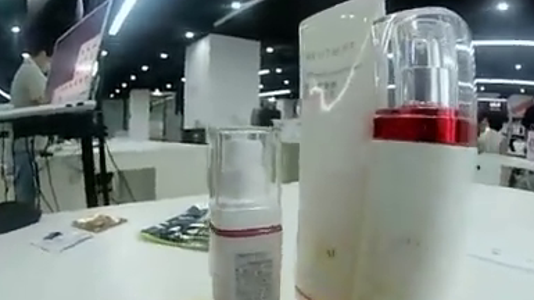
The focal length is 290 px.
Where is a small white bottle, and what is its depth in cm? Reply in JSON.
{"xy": [244, 153], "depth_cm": 10.8}
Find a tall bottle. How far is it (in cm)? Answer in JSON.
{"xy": [411, 249], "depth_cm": 8.9}
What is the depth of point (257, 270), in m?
0.11
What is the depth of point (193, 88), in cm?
471.6
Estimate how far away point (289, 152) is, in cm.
365.6
